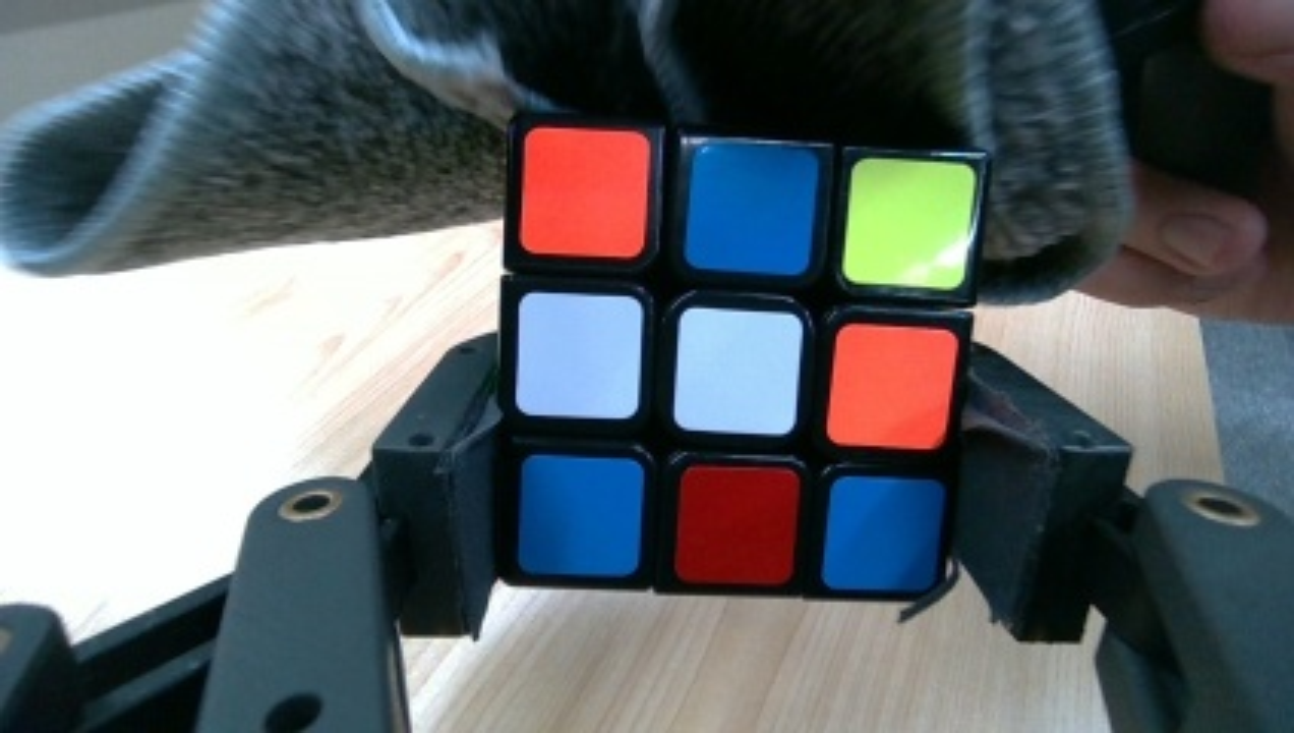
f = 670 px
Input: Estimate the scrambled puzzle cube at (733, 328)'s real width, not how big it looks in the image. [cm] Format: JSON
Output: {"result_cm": 5.9}
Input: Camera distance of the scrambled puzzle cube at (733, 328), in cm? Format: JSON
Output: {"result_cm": 8.4}
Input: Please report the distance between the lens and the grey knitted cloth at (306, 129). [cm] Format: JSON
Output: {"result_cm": 9.9}
